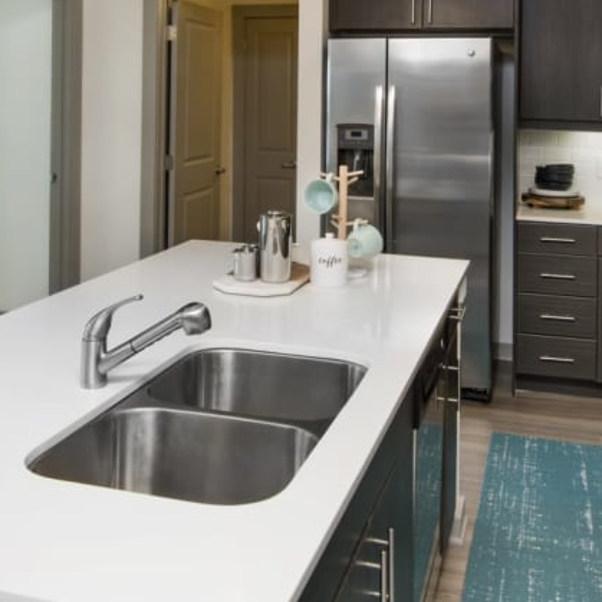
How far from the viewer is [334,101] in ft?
14.2

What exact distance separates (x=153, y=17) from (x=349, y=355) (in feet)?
11.6

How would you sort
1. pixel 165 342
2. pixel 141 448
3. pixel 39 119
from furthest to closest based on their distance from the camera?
1. pixel 39 119
2. pixel 165 342
3. pixel 141 448

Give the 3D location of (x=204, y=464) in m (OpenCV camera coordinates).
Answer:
(-0.17, 0.29, 1.70)

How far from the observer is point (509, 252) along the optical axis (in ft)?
15.8

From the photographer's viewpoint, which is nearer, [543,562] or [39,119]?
[543,562]

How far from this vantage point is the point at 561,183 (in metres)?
4.81

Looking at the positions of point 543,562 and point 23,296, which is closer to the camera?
point 543,562

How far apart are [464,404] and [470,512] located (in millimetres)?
1247

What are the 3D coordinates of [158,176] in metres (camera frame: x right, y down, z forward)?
(-0.82, -0.72, 5.21)

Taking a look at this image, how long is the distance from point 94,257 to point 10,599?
4397mm

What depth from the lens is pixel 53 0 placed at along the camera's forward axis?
5046 millimetres

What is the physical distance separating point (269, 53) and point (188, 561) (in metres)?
5.83

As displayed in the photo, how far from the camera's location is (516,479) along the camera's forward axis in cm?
361

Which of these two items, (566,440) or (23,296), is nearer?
(566,440)

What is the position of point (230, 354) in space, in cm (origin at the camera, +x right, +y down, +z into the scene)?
(-16, 11, 209)

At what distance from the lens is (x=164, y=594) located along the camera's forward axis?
3.45 ft

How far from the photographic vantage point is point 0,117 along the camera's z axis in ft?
17.6

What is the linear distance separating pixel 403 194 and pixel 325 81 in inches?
27.0

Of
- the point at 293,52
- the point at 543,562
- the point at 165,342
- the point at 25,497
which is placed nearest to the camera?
the point at 25,497

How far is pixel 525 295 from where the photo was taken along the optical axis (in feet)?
14.9

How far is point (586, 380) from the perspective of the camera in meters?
4.55

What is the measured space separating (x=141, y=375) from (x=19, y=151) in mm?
3897
